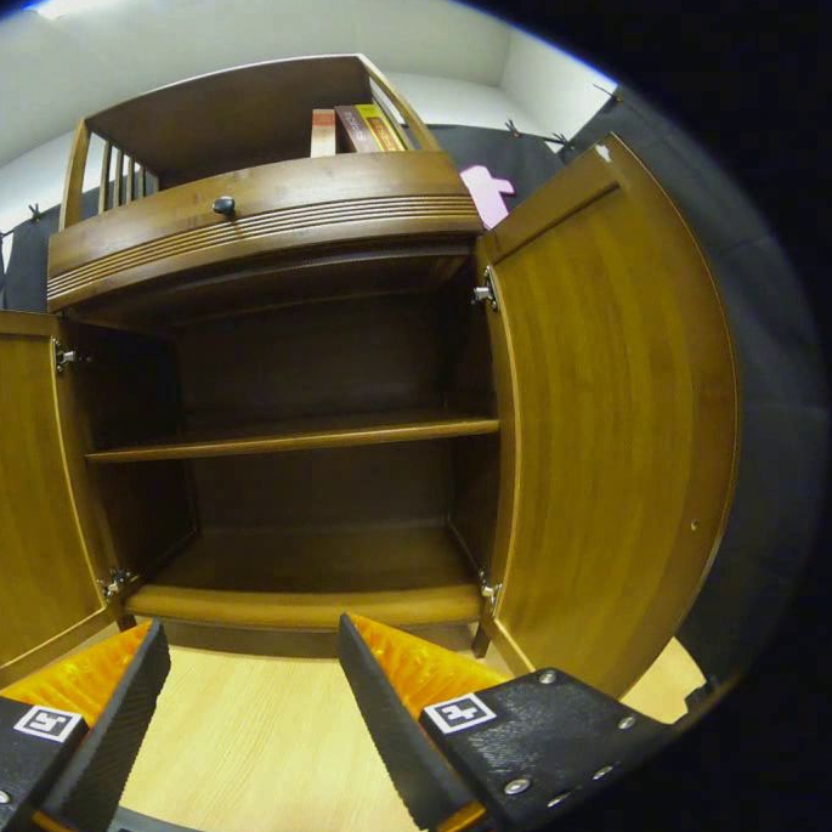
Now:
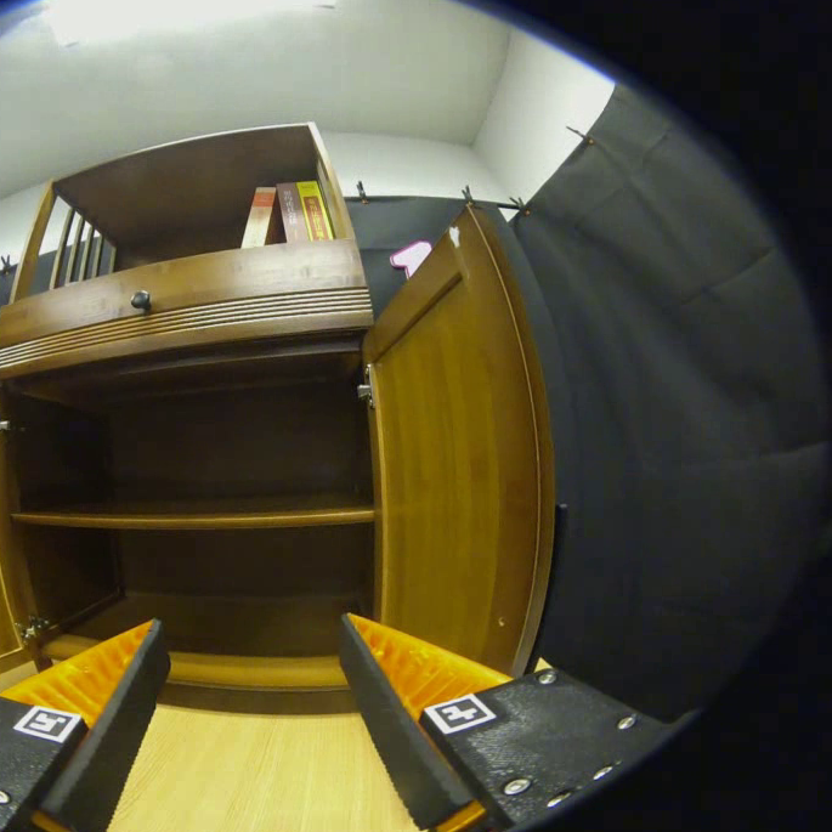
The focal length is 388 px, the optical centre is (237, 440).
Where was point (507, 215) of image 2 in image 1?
[553, 148]
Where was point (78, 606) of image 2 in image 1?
[157, 552]
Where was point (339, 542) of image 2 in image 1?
[437, 459]
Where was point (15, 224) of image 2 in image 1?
[38, 176]
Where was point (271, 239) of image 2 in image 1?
[342, 153]
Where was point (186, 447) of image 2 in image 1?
[263, 372]
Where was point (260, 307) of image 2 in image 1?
[352, 210]
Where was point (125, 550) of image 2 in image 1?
[201, 488]
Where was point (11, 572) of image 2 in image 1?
[89, 521]
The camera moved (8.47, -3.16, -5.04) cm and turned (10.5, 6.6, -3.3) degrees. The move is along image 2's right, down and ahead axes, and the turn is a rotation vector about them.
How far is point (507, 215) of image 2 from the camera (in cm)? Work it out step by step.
Match in image 1: (553, 148)
Lens distortion: too large to triangulate
Estimated depth ≈ 89.6 cm
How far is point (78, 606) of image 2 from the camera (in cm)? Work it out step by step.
Match in image 1: (157, 552)
Lens distortion: too large to triangulate
Estimated depth ≈ 73.1 cm
